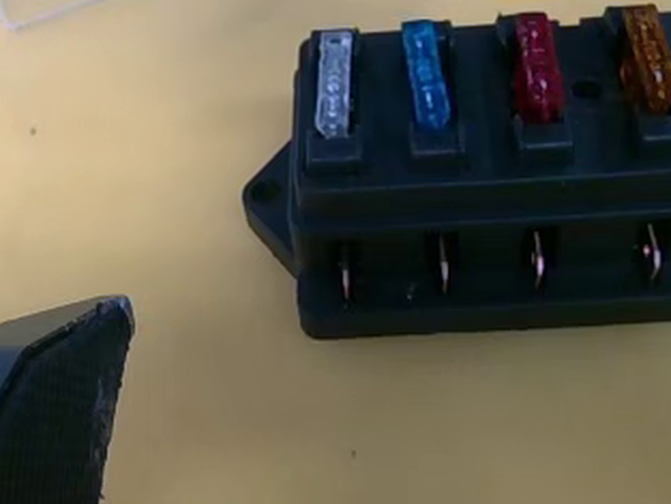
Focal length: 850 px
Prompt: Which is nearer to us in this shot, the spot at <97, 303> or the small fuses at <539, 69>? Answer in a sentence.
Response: In this photo, of the spot at <97, 303> and the small fuses at <539, 69>, the one closer to the camera is the spot at <97, 303>.

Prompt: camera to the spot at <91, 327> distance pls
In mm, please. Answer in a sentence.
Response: The camera sees the spot at <91, 327> at a depth of 89 millimetres.

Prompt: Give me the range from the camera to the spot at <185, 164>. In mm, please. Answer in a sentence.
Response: The distance from the camera to the spot at <185, 164> comes out to 164 millimetres.

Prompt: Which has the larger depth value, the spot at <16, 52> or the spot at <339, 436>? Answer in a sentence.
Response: Of the spot at <16, 52> and the spot at <339, 436>, the one farther from the camera is the spot at <16, 52>.

